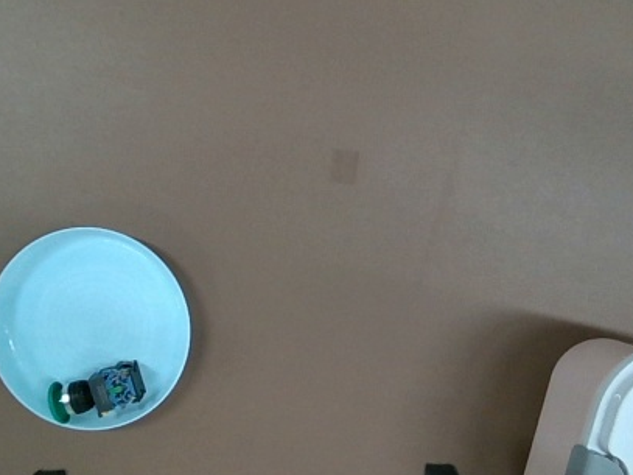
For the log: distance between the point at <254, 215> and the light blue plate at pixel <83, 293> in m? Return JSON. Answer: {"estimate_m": 0.174}
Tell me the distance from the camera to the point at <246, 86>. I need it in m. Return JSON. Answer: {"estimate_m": 0.538}
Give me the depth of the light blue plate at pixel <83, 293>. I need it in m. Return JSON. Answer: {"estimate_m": 0.544}
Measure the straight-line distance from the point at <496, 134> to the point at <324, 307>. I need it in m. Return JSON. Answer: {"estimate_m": 0.218}
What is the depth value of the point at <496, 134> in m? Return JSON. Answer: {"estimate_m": 0.544}
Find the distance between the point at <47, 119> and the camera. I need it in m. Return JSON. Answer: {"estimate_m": 0.537}
